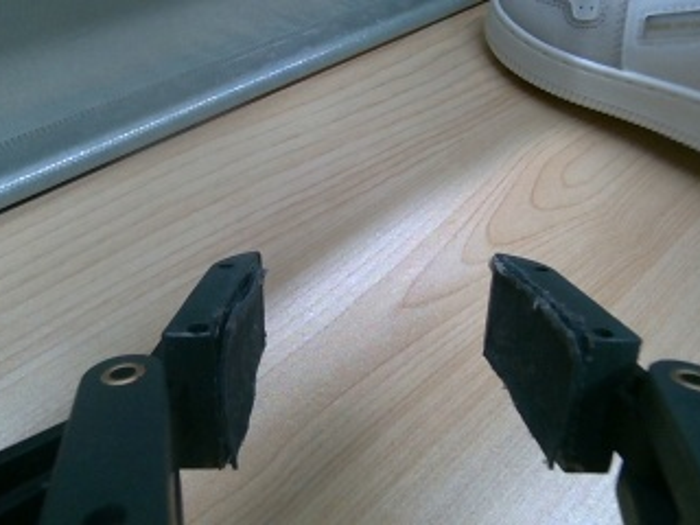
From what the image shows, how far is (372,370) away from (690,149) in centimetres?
19.8

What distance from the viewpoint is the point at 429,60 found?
0.243 metres

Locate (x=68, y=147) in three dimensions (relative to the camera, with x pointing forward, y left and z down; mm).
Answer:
(172, 105, -43)

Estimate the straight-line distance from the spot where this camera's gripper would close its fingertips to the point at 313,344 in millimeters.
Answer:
44

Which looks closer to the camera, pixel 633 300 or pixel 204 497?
pixel 204 497

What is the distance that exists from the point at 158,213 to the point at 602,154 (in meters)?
0.195

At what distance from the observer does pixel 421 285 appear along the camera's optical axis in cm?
16.9

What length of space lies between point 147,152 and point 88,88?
4.3 centimetres

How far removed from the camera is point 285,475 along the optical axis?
0.129 meters

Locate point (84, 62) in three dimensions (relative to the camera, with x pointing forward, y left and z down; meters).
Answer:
(0.200, 0.115, -0.087)

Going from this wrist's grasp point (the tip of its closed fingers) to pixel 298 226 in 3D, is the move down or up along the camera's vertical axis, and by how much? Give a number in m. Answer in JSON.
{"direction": "up", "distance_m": 0.021}

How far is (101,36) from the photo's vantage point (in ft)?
0.692

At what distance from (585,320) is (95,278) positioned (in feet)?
0.464

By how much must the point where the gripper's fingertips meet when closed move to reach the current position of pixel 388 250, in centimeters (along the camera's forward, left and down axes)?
(6.1, -0.9, -1.2)

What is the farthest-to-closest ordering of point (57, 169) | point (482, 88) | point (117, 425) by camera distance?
point (482, 88) → point (57, 169) → point (117, 425)

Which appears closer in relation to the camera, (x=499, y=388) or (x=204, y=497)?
(x=204, y=497)

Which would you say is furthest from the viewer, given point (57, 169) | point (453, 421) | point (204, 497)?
point (57, 169)

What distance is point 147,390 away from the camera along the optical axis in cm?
6.3

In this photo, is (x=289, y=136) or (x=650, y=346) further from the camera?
(x=289, y=136)

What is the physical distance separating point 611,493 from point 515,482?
2.9cm

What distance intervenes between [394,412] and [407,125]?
0.420 feet

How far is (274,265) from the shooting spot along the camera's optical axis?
0.538 ft

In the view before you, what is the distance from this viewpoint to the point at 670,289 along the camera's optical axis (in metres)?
0.184

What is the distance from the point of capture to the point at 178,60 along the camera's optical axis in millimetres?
209

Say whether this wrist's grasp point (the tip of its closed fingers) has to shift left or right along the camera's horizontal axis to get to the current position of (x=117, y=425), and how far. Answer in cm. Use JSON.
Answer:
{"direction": "left", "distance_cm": 3.3}

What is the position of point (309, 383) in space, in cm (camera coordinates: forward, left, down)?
(14.3, 1.2, 3.7)

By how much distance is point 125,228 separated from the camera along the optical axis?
0.532 feet
